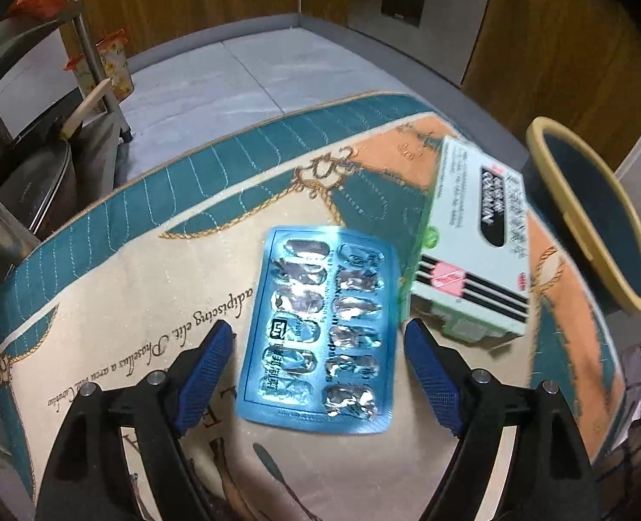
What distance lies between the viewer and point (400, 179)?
161 mm

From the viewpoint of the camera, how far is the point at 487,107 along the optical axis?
47.0 centimetres

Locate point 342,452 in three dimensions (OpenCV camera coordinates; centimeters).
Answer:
(1.0, 8.5, 9.4)

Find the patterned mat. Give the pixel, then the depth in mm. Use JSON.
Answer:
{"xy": [156, 284], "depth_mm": 124}

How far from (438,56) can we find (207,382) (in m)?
0.83

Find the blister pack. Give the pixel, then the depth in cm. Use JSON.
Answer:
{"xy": [315, 331], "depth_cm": 11.3}

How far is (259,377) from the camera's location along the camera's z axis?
0.340 ft

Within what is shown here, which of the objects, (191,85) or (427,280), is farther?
(191,85)

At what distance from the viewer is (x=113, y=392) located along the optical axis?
0.06 metres

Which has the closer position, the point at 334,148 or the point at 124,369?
the point at 124,369

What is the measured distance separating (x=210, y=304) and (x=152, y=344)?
39mm

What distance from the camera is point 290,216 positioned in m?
0.15

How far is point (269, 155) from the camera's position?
165mm

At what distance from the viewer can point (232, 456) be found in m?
0.09

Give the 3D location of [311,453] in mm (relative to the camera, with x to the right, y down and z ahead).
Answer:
(-3, 85, 93)

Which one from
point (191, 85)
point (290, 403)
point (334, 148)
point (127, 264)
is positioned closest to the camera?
point (290, 403)

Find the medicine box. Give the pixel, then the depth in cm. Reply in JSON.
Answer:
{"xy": [470, 241], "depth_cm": 12.1}

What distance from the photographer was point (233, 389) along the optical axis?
10.5 centimetres

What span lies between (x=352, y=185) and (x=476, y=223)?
78 mm

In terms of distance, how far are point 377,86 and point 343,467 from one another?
0.87m
